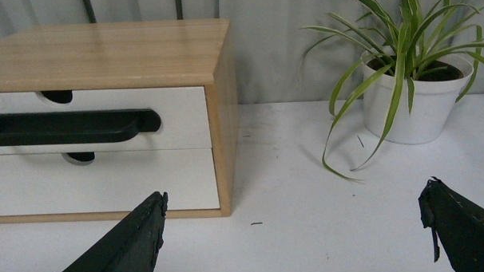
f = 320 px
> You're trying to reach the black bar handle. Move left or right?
left
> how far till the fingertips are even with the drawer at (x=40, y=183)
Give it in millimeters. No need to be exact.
219
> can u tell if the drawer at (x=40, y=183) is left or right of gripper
left
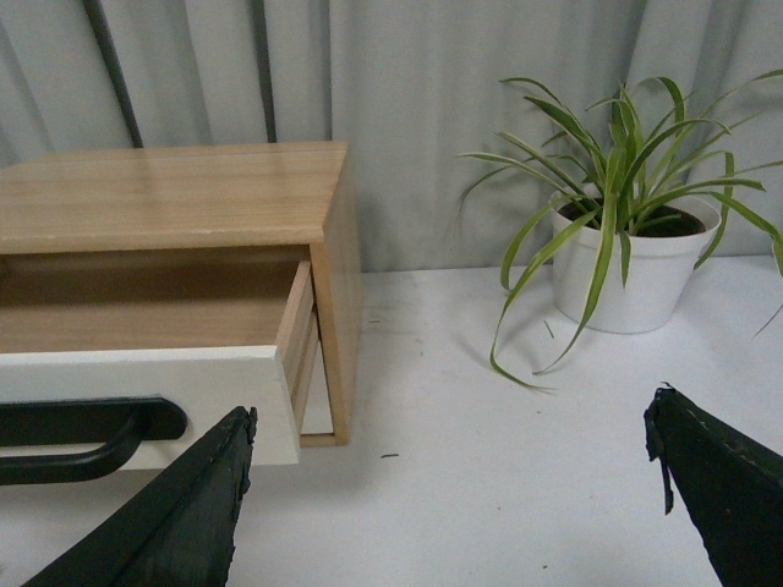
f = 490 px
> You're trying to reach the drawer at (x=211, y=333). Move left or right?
left
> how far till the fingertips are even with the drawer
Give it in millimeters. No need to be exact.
219
